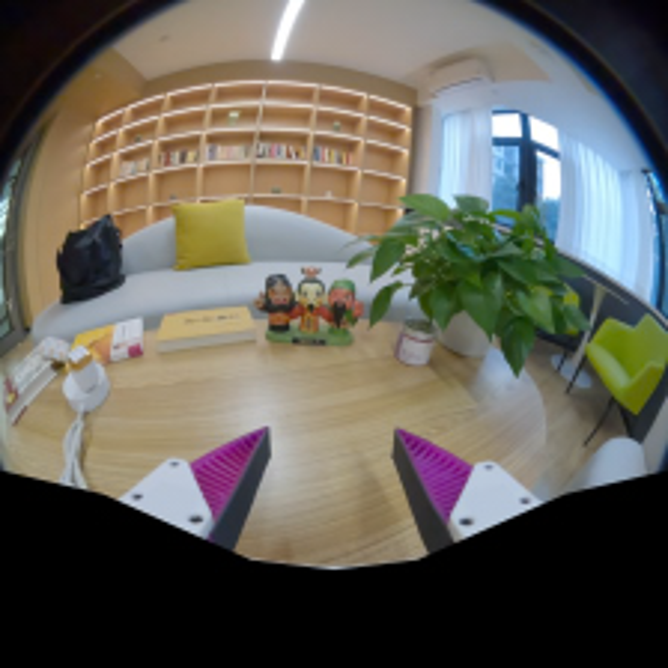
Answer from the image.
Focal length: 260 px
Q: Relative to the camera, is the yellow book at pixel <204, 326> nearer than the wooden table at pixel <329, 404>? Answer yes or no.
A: no
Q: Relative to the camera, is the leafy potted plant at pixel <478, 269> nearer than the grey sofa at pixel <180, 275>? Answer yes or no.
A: yes
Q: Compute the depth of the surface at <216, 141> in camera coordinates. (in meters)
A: It's roughly 1.935 m from the lens.
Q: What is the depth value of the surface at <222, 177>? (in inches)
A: 85.5 in.
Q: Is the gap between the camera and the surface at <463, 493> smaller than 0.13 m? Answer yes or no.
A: yes
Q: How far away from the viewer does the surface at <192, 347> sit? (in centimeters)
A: Roughly 43.4 cm from the viewpoint.
